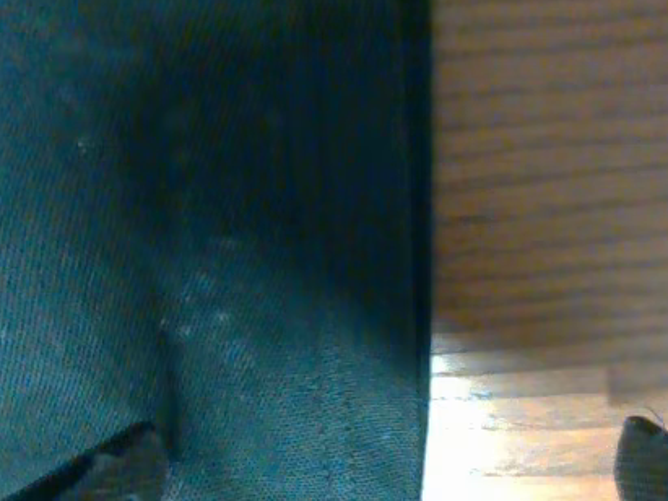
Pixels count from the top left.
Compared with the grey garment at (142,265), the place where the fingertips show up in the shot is lower.
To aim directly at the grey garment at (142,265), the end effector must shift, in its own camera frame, up.
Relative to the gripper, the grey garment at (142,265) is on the left.
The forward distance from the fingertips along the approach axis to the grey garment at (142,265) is 1.2cm.
